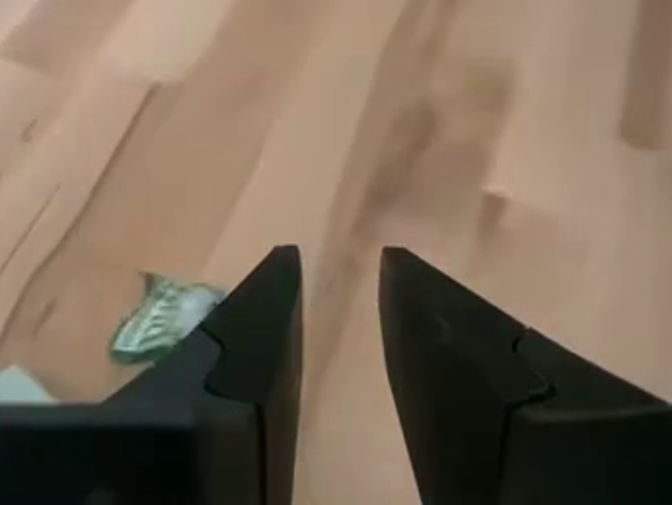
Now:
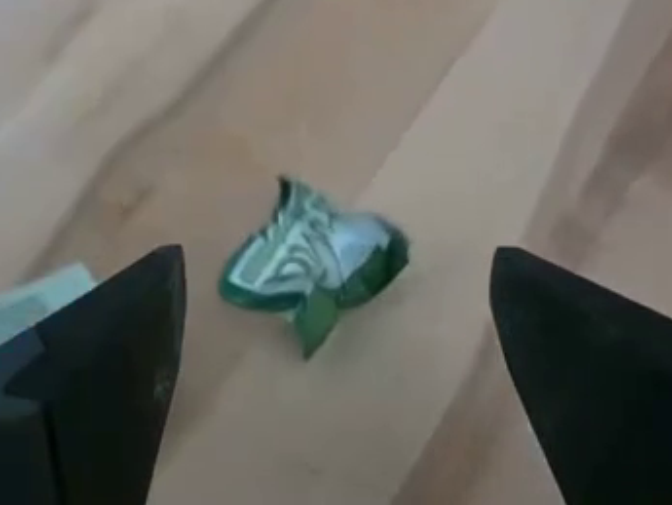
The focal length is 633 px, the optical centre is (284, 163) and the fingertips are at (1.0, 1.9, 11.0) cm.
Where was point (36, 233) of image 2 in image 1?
out of view
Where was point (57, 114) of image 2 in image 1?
out of view
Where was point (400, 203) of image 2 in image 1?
[228, 271]
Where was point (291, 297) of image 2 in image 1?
[155, 350]
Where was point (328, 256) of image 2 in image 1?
[180, 317]
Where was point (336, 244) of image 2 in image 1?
[185, 308]
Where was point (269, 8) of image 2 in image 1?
[120, 158]
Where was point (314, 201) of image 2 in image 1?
[166, 284]
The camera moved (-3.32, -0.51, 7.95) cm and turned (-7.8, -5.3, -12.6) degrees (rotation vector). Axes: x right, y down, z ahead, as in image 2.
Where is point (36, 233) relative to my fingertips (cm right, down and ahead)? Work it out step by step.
Match in image 1: out of view, so can't triangulate
Estimated depth ~ 15.8 cm
Right of the camera = (x - centre x) * depth / focal length = (36 - 284) * 15.8 / 633 = -6.2 cm
Down from the camera = (y - centre y) * depth / focal length = (233 - 163) * 15.8 / 633 = 1.7 cm
From the fingertips = (right, down, depth) - fingertips = (-6.2, 1.7, 15.8) - (1.0, 1.9, 11.0) = (-7.2, -0.2, 4.8) cm
If I closed now, would that point be between the fingertips? no
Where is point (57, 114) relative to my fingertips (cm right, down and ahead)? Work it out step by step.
Match in image 1: out of view, so can't triangulate
Estimated depth ~ 16.9 cm
Right of the camera = (x - centre x) * depth / focal length = (57 - 284) * 16.9 / 633 = -6.1 cm
Down from the camera = (y - centre y) * depth / focal length = (114 - 163) * 16.9 / 633 = -1.3 cm
From the fingertips = (right, down, depth) - fingertips = (-6.1, -1.3, 16.9) - (1.0, 1.9, 11.0) = (-7.1, -3.2, 5.9) cm
If I closed now, would that point be between the fingertips? no
